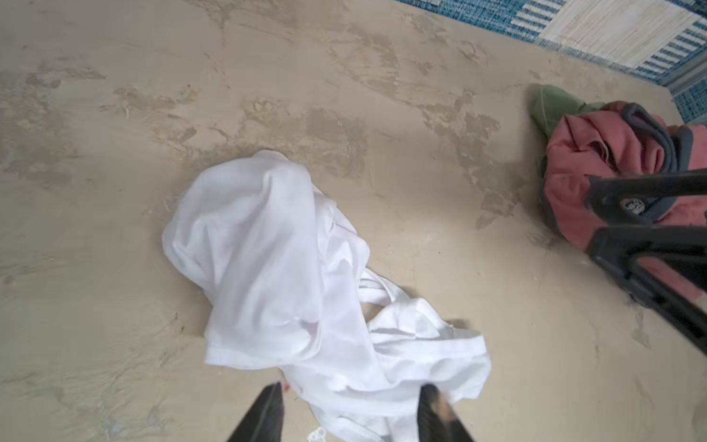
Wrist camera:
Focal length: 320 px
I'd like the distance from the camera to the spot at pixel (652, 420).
36.7 cm

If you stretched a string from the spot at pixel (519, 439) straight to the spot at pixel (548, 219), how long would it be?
24.3 cm

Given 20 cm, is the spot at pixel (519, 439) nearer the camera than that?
no

